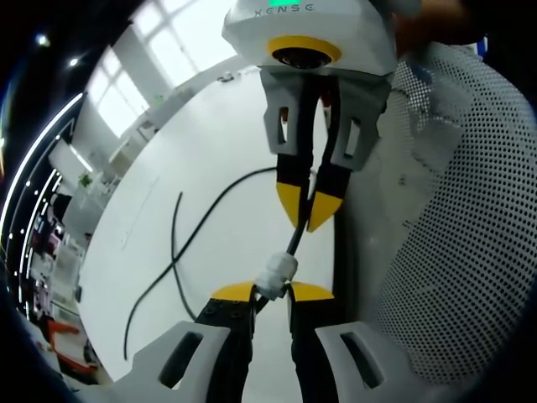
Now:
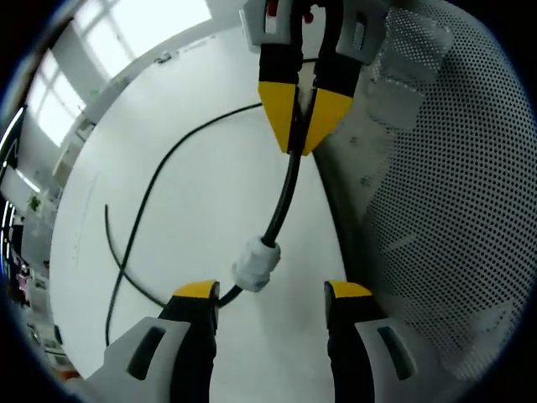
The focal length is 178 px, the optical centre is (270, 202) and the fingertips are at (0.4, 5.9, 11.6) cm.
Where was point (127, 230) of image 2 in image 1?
[187, 232]
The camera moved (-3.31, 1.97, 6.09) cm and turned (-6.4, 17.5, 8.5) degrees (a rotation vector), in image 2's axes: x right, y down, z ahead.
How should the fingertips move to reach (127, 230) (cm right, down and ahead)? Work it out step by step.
Match in image 1: (187, 232)
Lens distortion: too large to triangulate
Depth by eye: about 21.7 cm
Right of the camera: about -23.1 cm
Down from the camera: about 4.5 cm
Offset = (right, down, depth) - fingertips = (-23.1, 4.5, 21.7) - (0.4, 5.9, 11.6) = (-23.5, -1.4, 10.1) cm
If I closed now, would that point be between the fingertips? no
